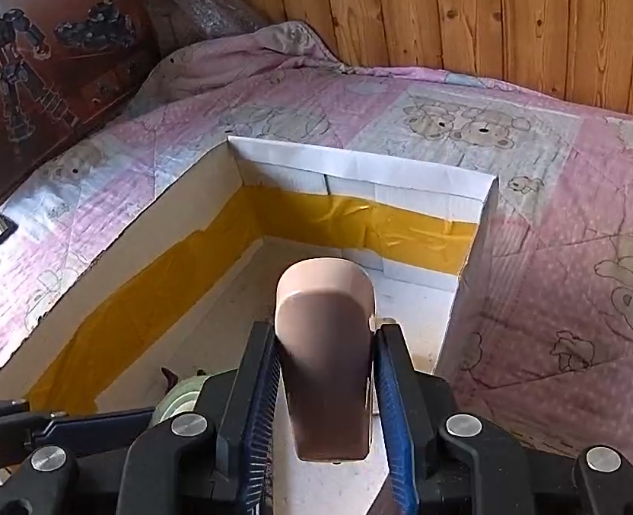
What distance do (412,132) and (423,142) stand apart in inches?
1.03

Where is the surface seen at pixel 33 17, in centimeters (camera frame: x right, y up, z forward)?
(-47.1, 38.1, 59.3)

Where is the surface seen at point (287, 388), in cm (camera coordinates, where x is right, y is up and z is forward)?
(-0.7, -3.4, 11.9)

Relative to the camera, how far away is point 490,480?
67mm

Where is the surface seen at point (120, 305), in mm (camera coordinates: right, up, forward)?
(-140, -37, 314)

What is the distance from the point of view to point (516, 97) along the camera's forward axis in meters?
0.555

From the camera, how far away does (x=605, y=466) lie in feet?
0.212

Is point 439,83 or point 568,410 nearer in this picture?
point 568,410

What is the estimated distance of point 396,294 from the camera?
0.378 meters

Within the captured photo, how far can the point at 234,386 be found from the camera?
94 millimetres

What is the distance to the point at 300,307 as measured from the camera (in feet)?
0.364

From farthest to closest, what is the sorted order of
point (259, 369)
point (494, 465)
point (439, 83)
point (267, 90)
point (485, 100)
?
point (267, 90), point (439, 83), point (485, 100), point (259, 369), point (494, 465)

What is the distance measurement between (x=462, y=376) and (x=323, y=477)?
0.391ft

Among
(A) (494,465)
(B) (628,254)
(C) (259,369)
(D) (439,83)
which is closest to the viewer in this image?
(A) (494,465)

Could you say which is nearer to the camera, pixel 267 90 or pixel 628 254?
pixel 628 254

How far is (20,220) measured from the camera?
0.593 metres

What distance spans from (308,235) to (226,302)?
94mm

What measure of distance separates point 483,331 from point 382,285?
9.3 cm

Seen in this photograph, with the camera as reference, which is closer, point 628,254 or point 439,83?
point 628,254

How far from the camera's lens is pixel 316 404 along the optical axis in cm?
11.8

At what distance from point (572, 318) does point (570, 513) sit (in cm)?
30.0

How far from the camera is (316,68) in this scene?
71.5cm

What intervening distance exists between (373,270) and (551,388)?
0.179 m
